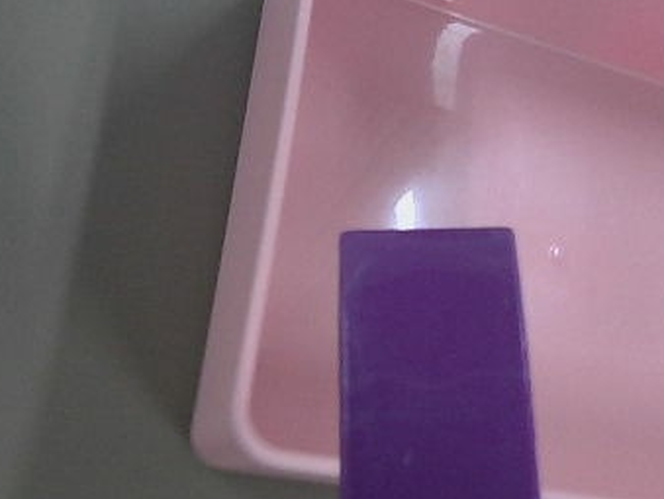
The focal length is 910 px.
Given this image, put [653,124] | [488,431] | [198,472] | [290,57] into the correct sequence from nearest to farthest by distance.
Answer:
[488,431] < [290,57] < [198,472] < [653,124]

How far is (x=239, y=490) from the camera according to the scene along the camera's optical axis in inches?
13.33

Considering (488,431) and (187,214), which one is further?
(187,214)

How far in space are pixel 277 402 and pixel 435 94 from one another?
6.48 inches

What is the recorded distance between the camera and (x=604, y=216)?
0.435 metres

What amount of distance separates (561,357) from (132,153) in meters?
0.203

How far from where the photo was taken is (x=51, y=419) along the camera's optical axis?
1.063 ft

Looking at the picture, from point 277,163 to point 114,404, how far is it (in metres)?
0.122

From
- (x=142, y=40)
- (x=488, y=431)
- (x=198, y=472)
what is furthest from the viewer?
(x=142, y=40)

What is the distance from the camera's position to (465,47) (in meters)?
0.437

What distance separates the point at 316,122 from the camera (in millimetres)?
396

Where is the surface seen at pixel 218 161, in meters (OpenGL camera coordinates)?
(-0.047, 0.036, -0.379)

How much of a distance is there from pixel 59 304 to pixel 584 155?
255 mm

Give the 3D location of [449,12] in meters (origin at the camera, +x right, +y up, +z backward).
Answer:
(0.057, 0.115, -0.439)

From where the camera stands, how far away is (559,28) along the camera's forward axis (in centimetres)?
44.2

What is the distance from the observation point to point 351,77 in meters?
0.409

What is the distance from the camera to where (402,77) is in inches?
16.49

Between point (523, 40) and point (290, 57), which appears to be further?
point (523, 40)

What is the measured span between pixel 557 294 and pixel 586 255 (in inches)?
1.10

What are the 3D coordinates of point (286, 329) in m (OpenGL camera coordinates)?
(-0.018, -0.032, -0.362)

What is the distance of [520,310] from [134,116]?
0.852 feet

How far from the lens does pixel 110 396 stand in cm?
33.4

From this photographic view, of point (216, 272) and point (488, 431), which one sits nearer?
point (488, 431)
